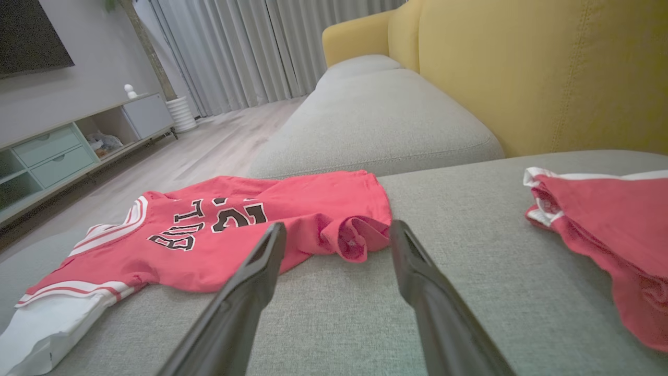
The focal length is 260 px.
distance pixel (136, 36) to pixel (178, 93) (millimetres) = 676
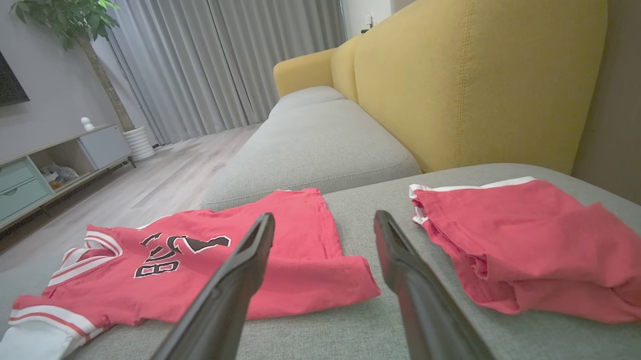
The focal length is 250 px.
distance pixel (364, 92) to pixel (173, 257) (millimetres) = 1186
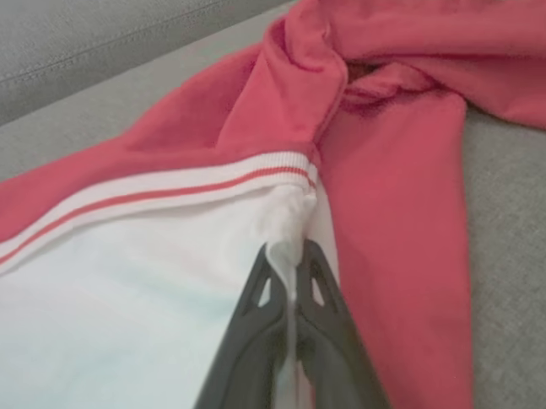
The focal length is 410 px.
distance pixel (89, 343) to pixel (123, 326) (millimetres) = 11
